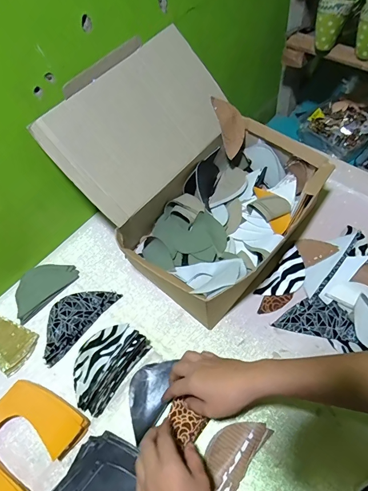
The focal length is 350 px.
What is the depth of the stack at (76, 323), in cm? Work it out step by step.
Endpoints: (116, 292), (45, 364)
Physical size ≈ 16.6 cm
Size in pixels = √((116 - 45)² + (364 - 292)²) = 101 px
Depth = focal length · physical size / size in pixels = 350 · 16.6 / 101 = 57.5 cm
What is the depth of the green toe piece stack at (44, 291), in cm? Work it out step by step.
Endpoints: (17, 317), (75, 267)
Physical size ≈ 13.5 cm
Size in pixels = √((75 - 17)² + (317 - 267)²) = 77 px
Depth = focal length · physical size / size in pixels = 350 · 13.5 / 77 = 61.4 cm
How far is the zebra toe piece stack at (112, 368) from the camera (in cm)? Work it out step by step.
Endpoints: (137, 330), (78, 408)
Physical size ≈ 14.0 cm
Size in pixels = √((137 - 78)² + (408 - 330)²) = 98 px
Depth = focal length · physical size / size in pixels = 350 · 14.0 / 98 = 50.0 cm
